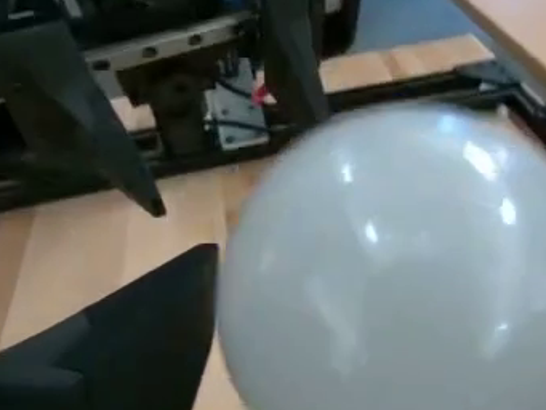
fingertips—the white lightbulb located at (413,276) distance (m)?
0.040 m
